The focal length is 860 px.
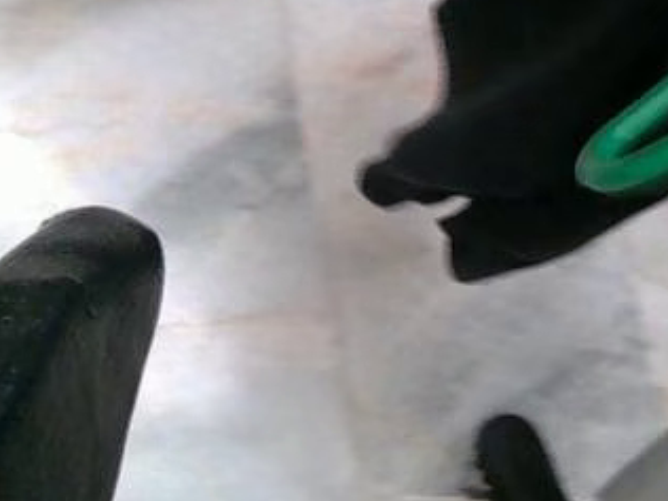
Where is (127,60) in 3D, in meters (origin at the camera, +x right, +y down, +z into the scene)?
(-0.173, -0.161, 0.724)

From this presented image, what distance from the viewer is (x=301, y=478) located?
66.0cm

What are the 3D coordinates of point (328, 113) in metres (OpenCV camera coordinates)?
(-0.005, -0.124, 0.771)

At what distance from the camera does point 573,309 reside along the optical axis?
0.775 meters

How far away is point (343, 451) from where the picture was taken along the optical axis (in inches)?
26.49

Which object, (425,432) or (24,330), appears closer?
(24,330)

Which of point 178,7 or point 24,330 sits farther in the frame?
point 178,7

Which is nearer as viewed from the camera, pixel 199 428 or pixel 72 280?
pixel 72 280

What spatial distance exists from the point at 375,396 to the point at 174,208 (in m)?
0.223

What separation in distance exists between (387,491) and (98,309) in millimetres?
625

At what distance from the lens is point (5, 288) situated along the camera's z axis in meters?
0.074

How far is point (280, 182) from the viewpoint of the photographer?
74.3cm

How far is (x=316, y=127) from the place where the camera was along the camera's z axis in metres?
0.764

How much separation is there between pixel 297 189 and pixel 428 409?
0.217 meters

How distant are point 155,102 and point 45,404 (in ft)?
2.230

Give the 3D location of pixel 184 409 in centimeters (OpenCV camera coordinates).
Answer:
(-11.4, 12.1, 67.2)

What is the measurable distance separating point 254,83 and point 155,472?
1.090ft

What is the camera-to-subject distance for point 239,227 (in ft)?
2.375

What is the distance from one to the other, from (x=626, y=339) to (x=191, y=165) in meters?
0.421

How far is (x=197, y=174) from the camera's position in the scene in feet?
2.354

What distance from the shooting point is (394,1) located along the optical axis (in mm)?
822
